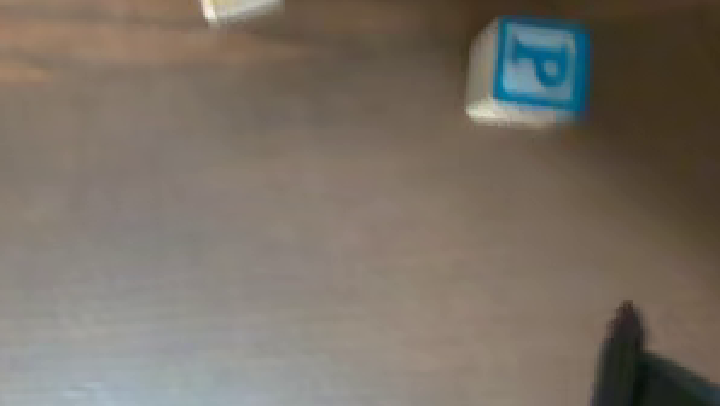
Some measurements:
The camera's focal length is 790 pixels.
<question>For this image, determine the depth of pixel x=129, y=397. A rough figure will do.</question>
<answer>~28 centimeters.</answer>
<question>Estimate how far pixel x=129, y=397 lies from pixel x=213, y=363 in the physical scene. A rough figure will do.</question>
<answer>~3 centimeters.</answer>
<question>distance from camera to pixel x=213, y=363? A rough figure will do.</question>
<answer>~28 centimeters.</answer>
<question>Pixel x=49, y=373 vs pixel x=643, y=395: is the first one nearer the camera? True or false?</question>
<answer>False.</answer>
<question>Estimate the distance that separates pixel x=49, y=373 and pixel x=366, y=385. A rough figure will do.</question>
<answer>~11 centimeters.</answer>
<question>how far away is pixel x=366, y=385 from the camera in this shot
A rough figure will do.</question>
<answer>~29 centimeters.</answer>
